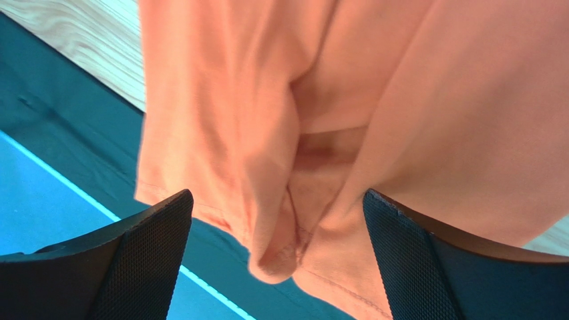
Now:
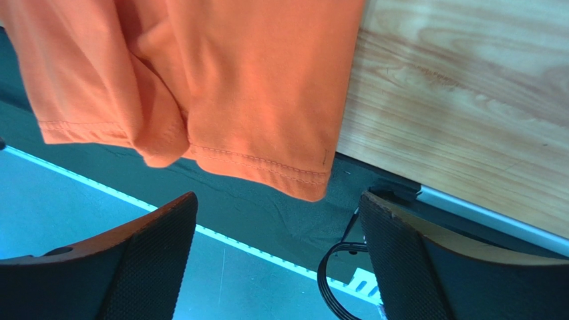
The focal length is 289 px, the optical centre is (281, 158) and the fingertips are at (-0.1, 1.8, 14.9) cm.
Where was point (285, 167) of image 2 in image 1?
[383, 314]
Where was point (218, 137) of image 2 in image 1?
[329, 269]
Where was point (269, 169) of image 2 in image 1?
[367, 310]
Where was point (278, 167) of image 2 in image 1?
[377, 312]
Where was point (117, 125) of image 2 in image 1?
[221, 213]
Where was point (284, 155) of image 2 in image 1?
[384, 302]
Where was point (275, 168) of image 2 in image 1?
[373, 311]
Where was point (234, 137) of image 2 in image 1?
[344, 272]
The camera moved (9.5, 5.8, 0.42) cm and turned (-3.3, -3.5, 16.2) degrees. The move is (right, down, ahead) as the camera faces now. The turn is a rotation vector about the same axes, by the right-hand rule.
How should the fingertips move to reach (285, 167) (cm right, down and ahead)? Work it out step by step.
Match in image 1: (383, 314)
Lens distortion: small
Corrected for the turn = (383, 314) rotated by (3.3, 3.5, -16.2) degrees = (438, 261)
Disparity in x = 438 - 285 = 153 px
Pixels from centre = 438 - 281 = 157 px
Depth = (focal length × move right - pixels from centre × move ahead) / disparity = (289 × 9.5 - 157 × 0.42) / 153 = (2745.5 - 65.94) / 153 = 2679.56 / 153 = 17.5 cm
Right of the camera = (x - centre x) × depth / focal length = (285 - 281) × 17.5 / 289 = 0.2 cm
Down from the camera = (y - centre y) × depth / focal length = (167 - 158) × 17.5 / 289 = 0.5 cm
Offset = (right, down, depth) - fingertips = (0.2, 0.5, 17.5) - (-0.1, 1.8, 14.9) = (0.3, -1.3, 2.6) cm
Between the fingers? no
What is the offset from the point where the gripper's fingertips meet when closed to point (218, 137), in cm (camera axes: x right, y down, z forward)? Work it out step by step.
Match in image 1: (329, 269)
Lens distortion: small
Corrected for the turn = (329, 269) rotated by (3.3, 3.5, -16.2) degrees = (373, 232)
Disparity in x = 373 - 218 = 155 px
Pixels from centre = 373 - 281 = 92 px
Depth = (focal length × move right - pixels from centre × move ahead) / disparity = (289 × 9.5 - 92 × 0.42) / 155 = (2745.5 - 38.64) / 155 = 2706.86 / 155 = 17.5 cm
Right of the camera = (x - centre x) × depth / focal length = (218 - 281) × 17.5 / 289 = -3.8 cm
Down from the camera = (y - centre y) × depth / focal length = (137 - 158) × 17.5 / 289 = -1.3 cm
Offset = (right, down, depth) - fingertips = (-3.8, -1.3, 17.5) - (-0.1, 1.8, 14.9) = (-3.7, -3.1, 2.6) cm
Between the fingers? no
